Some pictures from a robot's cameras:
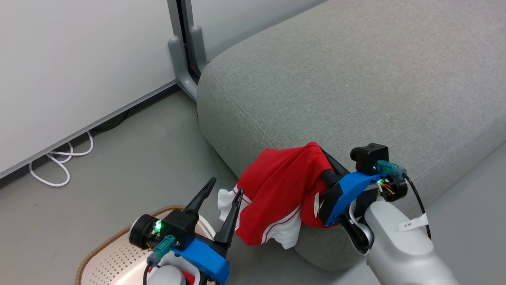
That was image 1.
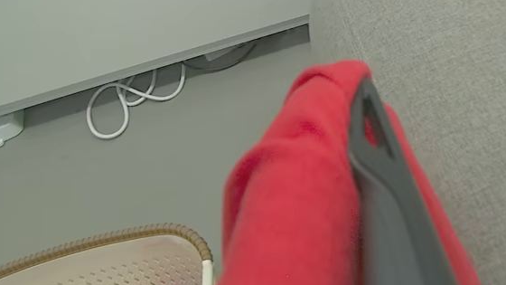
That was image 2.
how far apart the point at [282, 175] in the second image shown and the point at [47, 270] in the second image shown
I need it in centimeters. 55.6
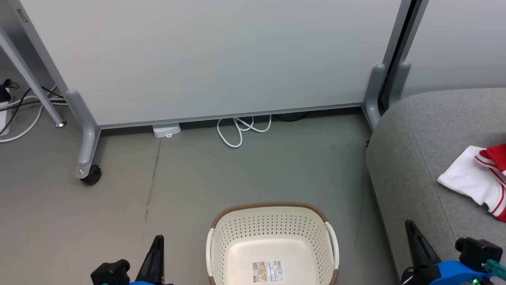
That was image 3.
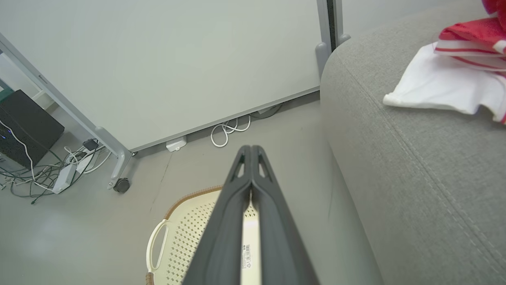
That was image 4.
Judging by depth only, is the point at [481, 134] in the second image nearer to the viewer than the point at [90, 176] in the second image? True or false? True
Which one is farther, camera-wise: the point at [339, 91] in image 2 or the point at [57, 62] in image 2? point at [57, 62] in image 2
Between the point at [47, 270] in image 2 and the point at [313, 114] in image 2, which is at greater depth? point at [47, 270] in image 2
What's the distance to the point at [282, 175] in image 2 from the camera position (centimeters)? 7.0
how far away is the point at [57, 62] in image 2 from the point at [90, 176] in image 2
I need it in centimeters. 21.0
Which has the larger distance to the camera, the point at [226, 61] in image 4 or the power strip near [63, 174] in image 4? power strip near [63, 174] in image 4
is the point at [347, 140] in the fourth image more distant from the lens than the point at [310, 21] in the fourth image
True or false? False
